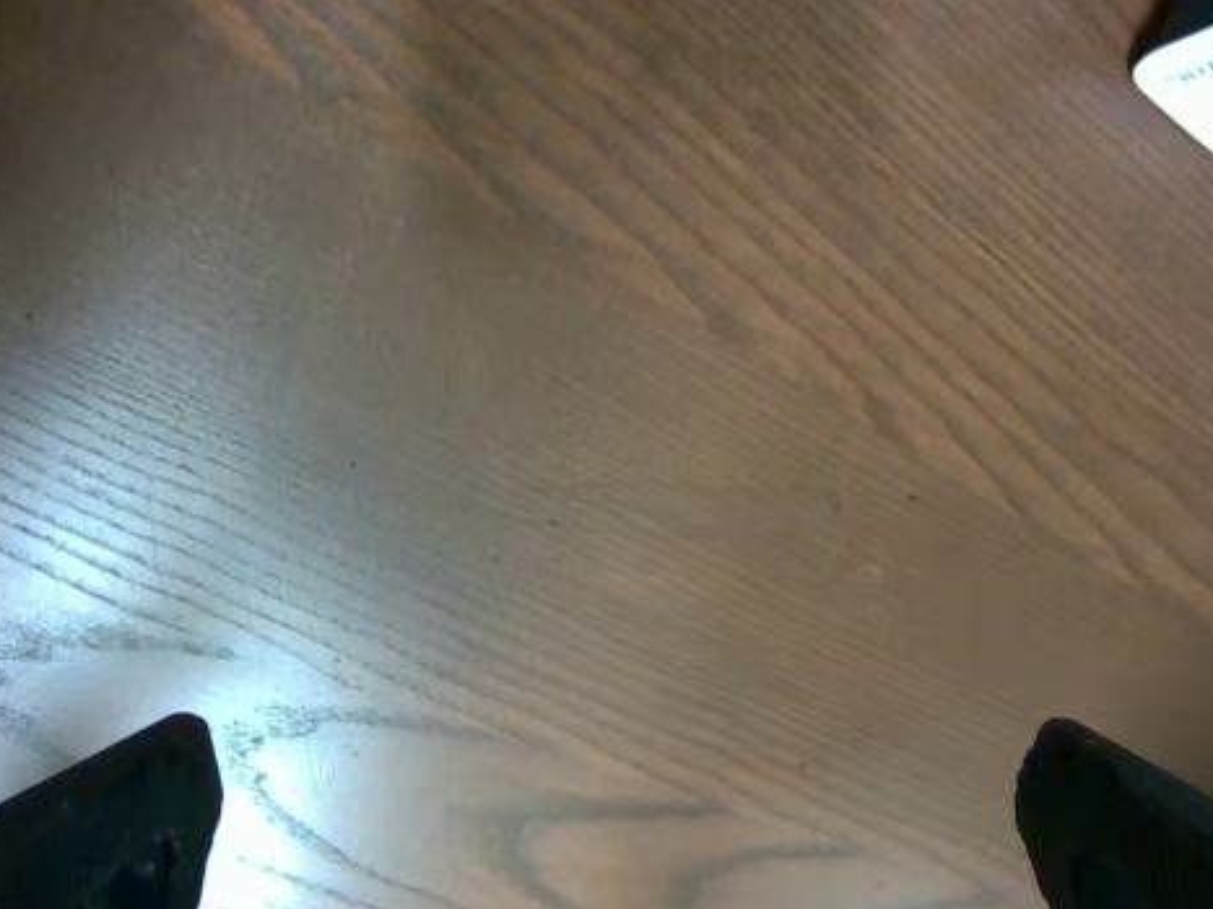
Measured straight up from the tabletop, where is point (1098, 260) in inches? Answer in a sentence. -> Point (1098, 260) is 0.0 in above the tabletop.
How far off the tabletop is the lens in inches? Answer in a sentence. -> The lens's height over the tabletop is 11.8 in.
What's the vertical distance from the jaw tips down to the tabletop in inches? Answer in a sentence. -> The tool tip's height over the tabletop is 8.6 in.
